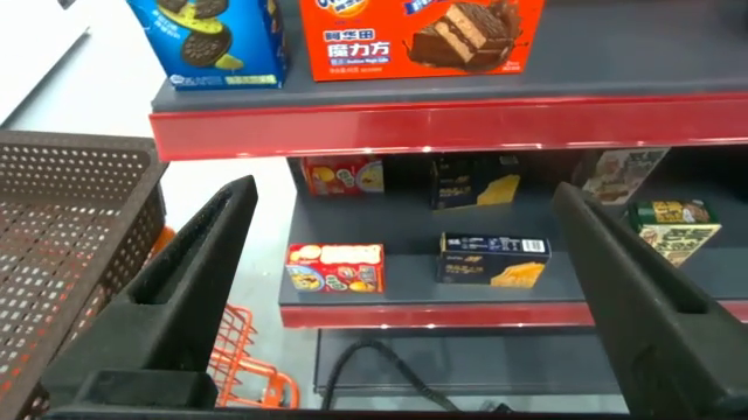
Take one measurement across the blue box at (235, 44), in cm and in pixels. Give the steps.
Actual size ≈ 9.8 cm
Edges: (151, 44), (284, 44)
Apparent size = 284 − 151 = 133 px
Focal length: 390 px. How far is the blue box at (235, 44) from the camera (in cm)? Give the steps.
Distance = focal length × actual size / apparent size = 390 × 9.8 / 133 = 28.7 cm
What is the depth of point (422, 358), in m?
1.035
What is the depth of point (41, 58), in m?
1.891
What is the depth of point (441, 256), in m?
0.609
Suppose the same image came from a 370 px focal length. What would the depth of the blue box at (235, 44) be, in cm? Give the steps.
Distance = focal length × actual size / apparent size = 370 × 9.8 / 133 = 27.3 cm
